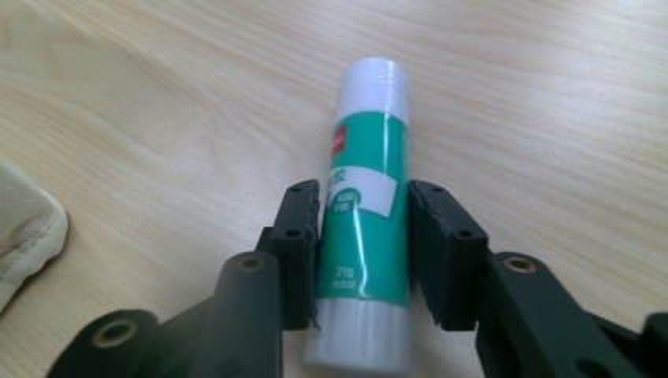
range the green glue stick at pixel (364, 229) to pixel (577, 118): 11.3 centimeters.
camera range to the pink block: Can't see any pink block.
